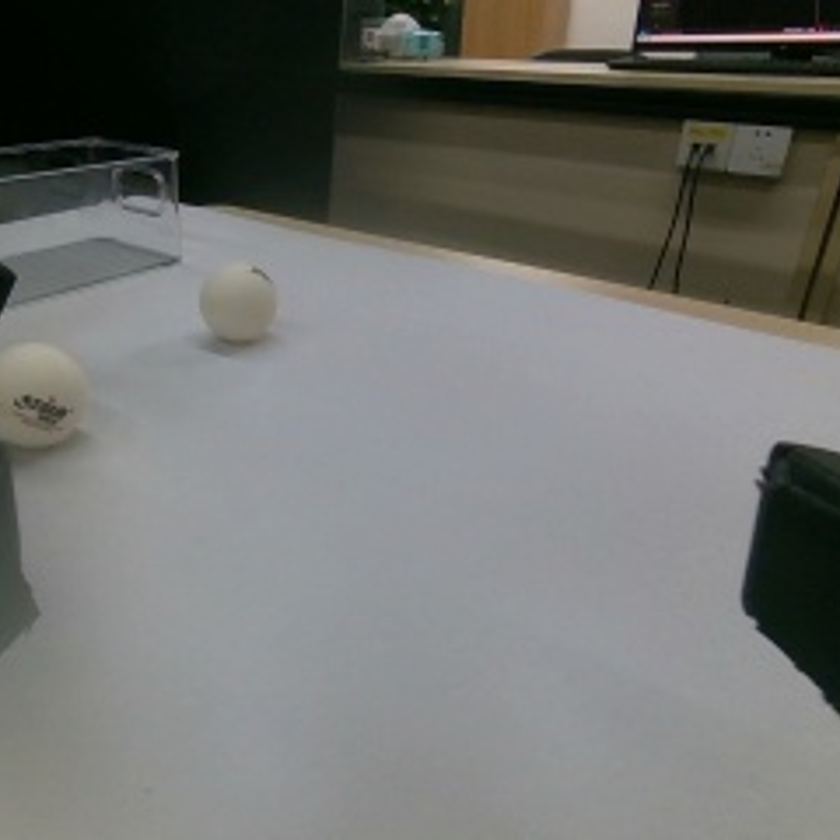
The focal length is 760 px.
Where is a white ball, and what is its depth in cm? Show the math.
Location: (33, 386)
Opposite edges: (33, 344), (33, 446)
Size in the image = 446 − 344 = 102 px
Actual size ≈ 3.8 cm
Depth = focal length × actual size ÷ size in the image = 760 × 3.8 ÷ 102 = 28.3 cm
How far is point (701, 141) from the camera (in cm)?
132.7
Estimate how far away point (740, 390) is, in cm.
34.4
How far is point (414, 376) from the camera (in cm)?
35.9
